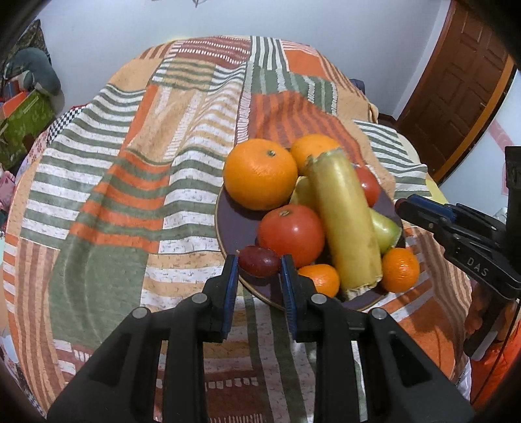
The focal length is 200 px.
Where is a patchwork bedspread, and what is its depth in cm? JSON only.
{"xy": [130, 182], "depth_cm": 18.0}
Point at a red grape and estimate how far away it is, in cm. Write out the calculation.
Pixel: (259, 260)
Edges: (254, 276), (262, 247)
Apparent size = √((262 − 254)² + (276 − 247)²) = 30 px
True size ≈ 1.8 cm
Distance from the camera = focal length × true size ÷ apparent size = 200 × 1.8 ÷ 30 = 12.0 cm
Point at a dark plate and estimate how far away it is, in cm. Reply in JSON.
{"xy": [227, 227], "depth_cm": 16.5}
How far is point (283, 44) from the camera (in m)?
0.475
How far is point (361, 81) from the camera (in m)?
1.097
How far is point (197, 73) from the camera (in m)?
0.320
